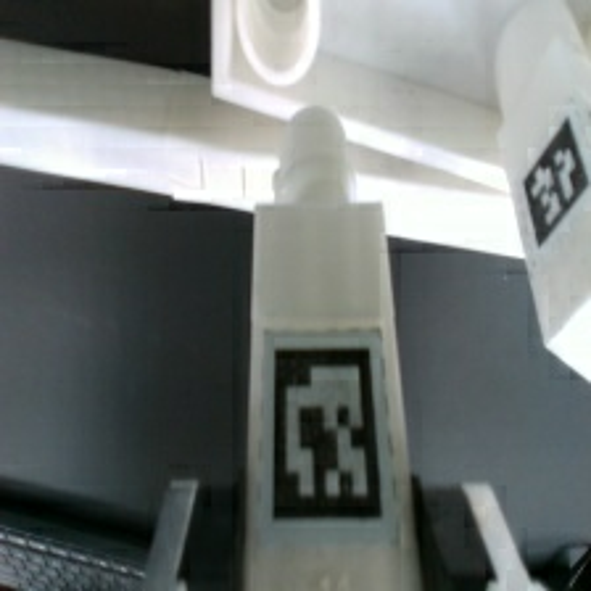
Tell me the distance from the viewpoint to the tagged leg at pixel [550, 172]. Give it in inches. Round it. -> 6
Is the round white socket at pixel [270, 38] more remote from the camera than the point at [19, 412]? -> no
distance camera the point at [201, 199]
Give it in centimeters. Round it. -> 20
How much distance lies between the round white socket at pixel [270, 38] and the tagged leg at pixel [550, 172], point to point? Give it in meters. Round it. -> 0.12
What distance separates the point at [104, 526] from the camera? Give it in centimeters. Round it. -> 45
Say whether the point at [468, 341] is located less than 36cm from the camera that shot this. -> yes
